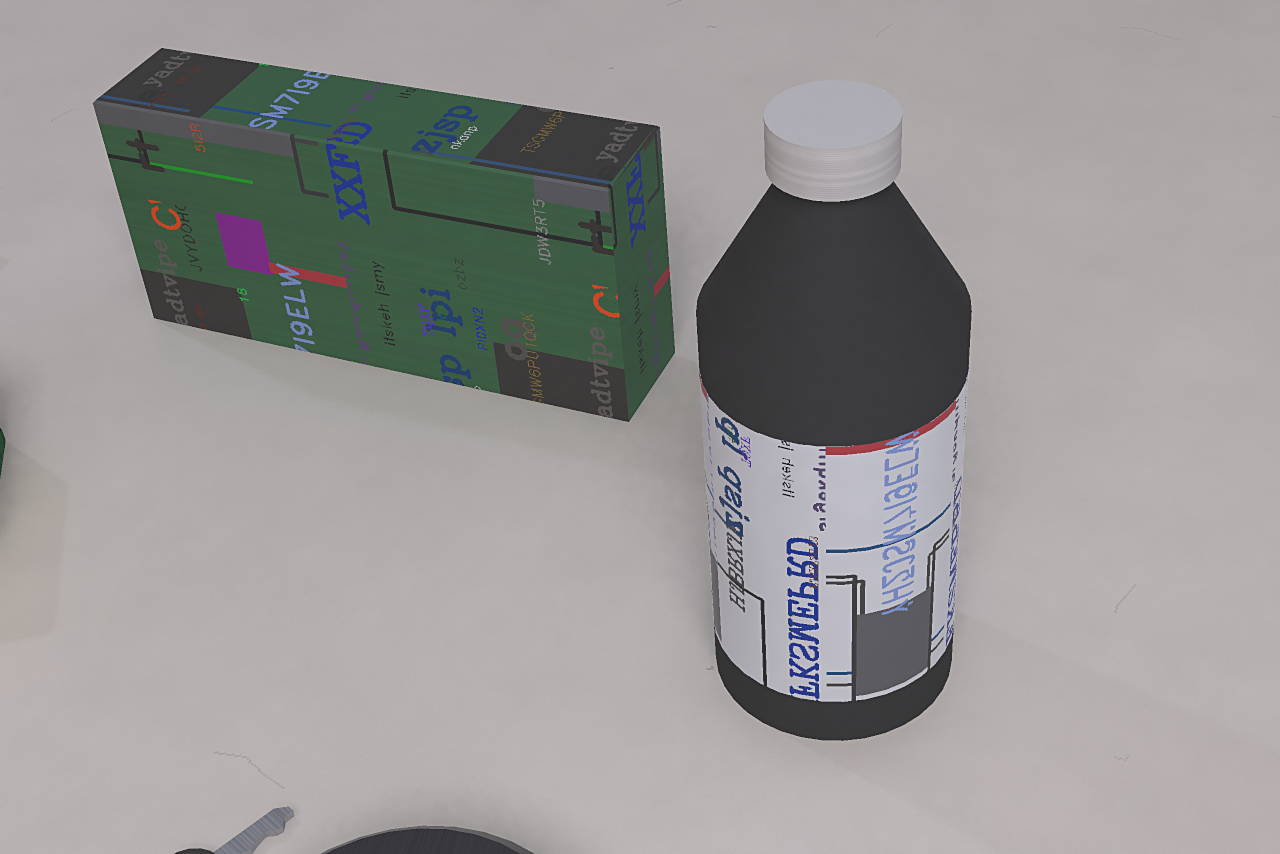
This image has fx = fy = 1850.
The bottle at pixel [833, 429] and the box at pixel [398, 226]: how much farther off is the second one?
Along the optical axis, the box at pixel [398, 226] is offset behind the bottle at pixel [833, 429] by 161 mm.
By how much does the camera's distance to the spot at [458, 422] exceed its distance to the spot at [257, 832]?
Relative to the spot at [257, 832], the spot at [458, 422] is further back by 129 mm.
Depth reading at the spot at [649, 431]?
The range from the camera to the spot at [649, 431] is 585 mm.
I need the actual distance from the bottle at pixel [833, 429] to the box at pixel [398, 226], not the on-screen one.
The bottle at pixel [833, 429] and the box at pixel [398, 226] sit about 210 mm from each other.
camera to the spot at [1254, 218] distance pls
Relative to the camera, the spot at [1254, 218] sits at a depth of 656 mm.
